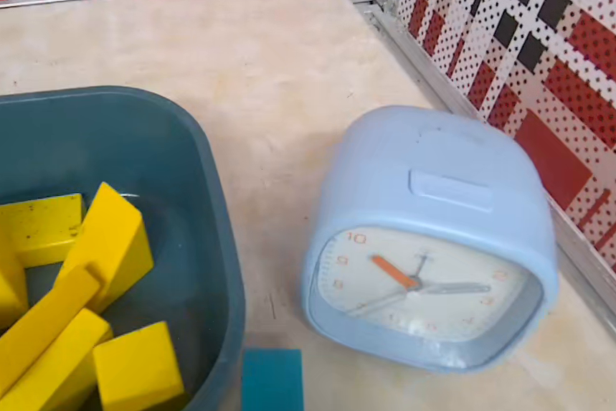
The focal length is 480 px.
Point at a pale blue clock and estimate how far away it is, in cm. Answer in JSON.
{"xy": [428, 272], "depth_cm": 19.1}
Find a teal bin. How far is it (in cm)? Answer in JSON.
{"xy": [26, 146], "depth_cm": 23.9}
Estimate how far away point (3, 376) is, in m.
0.17
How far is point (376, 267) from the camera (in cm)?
18.9
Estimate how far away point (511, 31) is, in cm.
38.6
